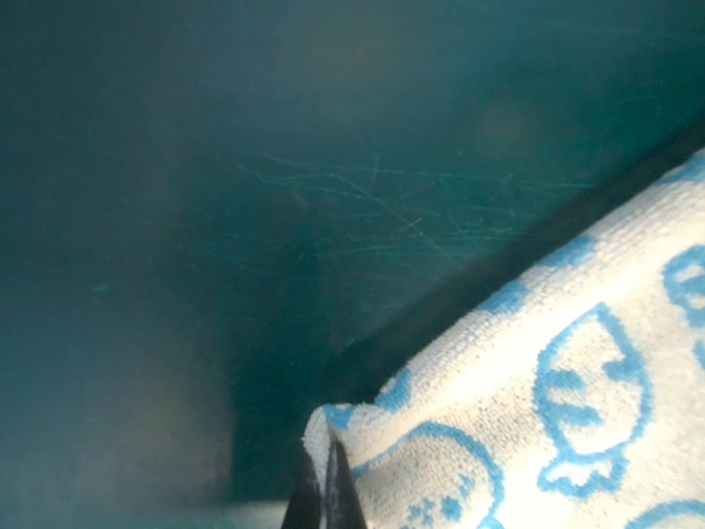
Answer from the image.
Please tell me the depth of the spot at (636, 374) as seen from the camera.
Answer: Estimated at 9.8 cm.
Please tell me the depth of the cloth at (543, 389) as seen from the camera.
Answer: Estimated at 9.6 cm.
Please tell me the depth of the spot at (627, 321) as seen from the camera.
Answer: Estimated at 9.7 cm.
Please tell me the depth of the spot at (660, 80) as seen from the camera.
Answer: Estimated at 10.0 cm.
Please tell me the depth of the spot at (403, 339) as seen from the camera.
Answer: Estimated at 9.5 cm.
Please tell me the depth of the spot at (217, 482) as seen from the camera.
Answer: Estimated at 8.8 cm.
